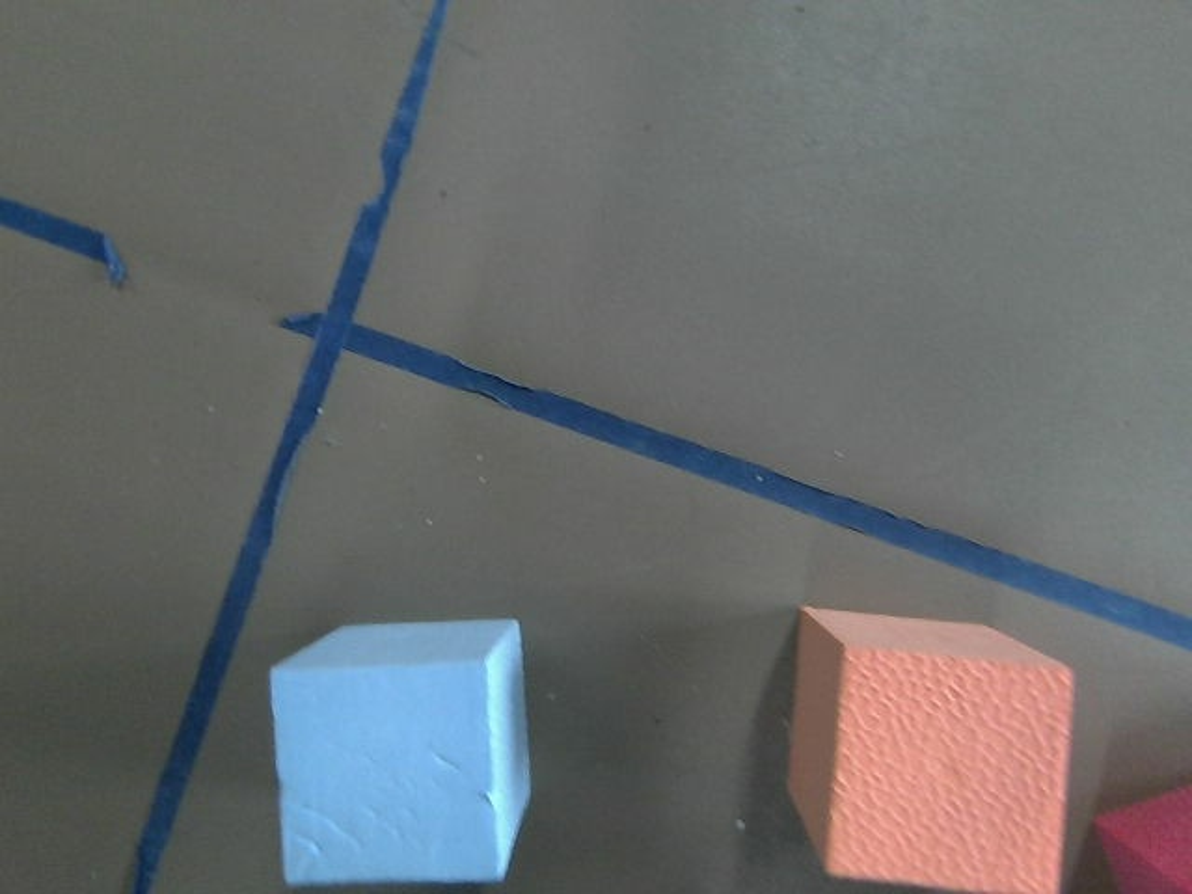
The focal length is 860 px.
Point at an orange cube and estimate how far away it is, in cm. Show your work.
Location: (934, 725)
Edges: (792, 743), (1067, 762)
Span in pixels = √((1067 − 792)² + (762 − 743)²) = 276 px
Actual span ≈ 7.8 cm
Depth = focal length × actual span / span in pixels = 860 × 7.8 / 276 = 24.3 cm
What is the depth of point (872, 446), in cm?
28.5
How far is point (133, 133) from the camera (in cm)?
30.4
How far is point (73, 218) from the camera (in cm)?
30.5
